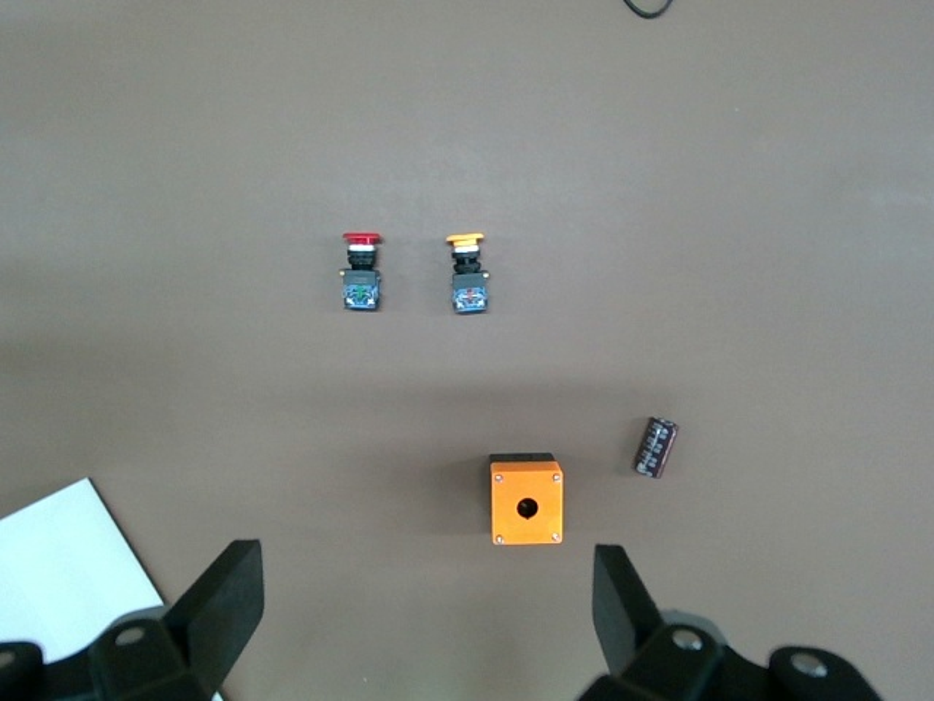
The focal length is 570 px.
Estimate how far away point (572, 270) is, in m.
0.61
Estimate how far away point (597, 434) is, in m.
0.63
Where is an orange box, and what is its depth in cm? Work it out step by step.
Position in the image: (527, 481)
Opposite edges: (492, 498), (562, 498)
Apparent size = 562 - 492 = 70 px
True size: about 7.2 cm
Depth = focal length * true size / apparent size = 570 * 7.2 / 70 = 58.6 cm
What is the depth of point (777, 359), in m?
0.62
